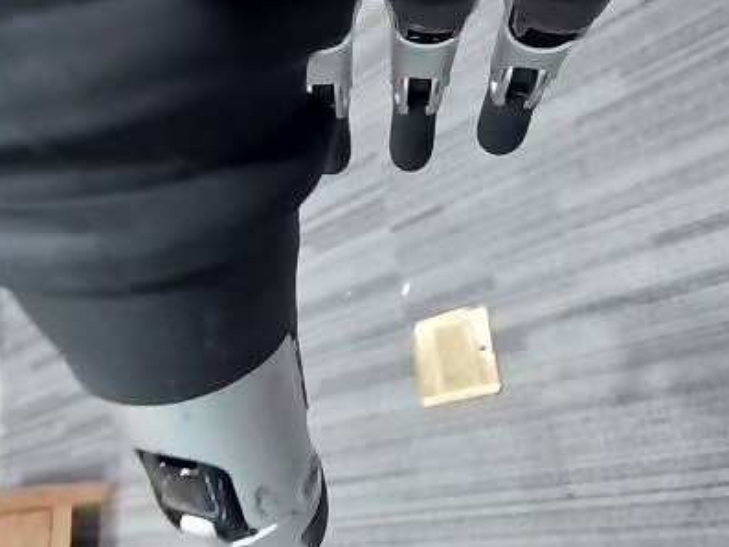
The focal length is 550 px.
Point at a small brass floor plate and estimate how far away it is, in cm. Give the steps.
Position in the image: (456, 357)
Endpoints: (445, 312), (462, 401)
Span in pixels = √((462 − 445)² + (401 − 312)²) = 91 px
True span ≈ 11.6 cm
Depth = focal length × true span ÷ span in pixels = 550 × 11.6 ÷ 91 = 70.1 cm
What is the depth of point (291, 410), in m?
0.09
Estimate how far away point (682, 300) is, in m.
0.58
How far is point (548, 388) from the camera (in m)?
0.65
